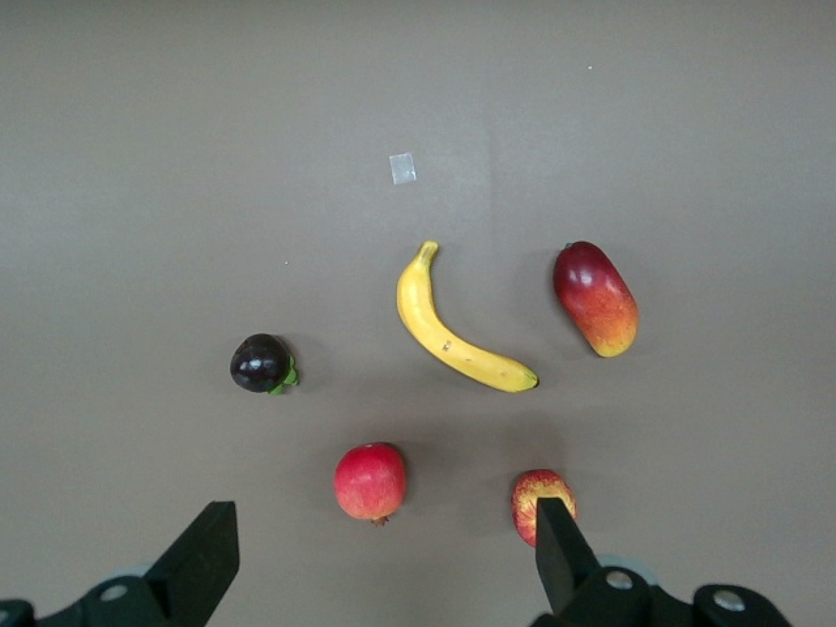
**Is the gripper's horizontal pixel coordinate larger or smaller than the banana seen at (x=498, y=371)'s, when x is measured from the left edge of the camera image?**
Smaller

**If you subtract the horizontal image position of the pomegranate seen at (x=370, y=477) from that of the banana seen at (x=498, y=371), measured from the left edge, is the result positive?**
Yes

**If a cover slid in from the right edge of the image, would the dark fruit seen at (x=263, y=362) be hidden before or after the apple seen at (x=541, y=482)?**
After

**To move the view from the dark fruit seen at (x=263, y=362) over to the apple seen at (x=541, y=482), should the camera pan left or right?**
Right

